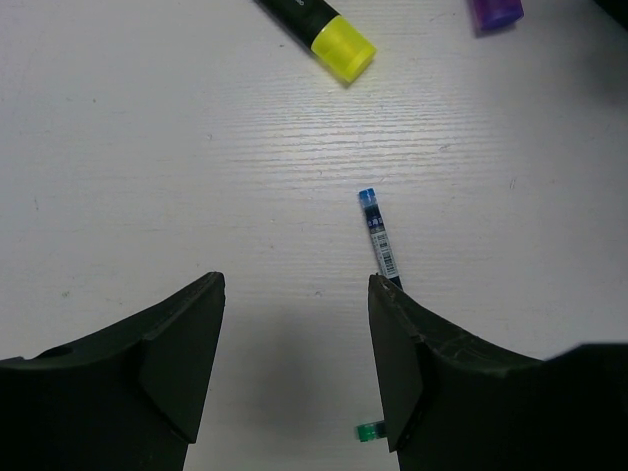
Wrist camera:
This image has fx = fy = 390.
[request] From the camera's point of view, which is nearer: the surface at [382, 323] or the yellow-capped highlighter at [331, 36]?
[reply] The surface at [382, 323]
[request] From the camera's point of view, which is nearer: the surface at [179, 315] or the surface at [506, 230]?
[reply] The surface at [179, 315]
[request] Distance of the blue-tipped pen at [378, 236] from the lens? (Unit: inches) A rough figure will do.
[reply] 10 inches
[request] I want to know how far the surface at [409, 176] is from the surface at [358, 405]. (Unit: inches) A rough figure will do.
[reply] 6 inches
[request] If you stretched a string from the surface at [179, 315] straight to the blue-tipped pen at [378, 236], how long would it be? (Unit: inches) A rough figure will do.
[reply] 6 inches
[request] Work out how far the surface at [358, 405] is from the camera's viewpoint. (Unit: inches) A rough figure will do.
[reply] 10 inches
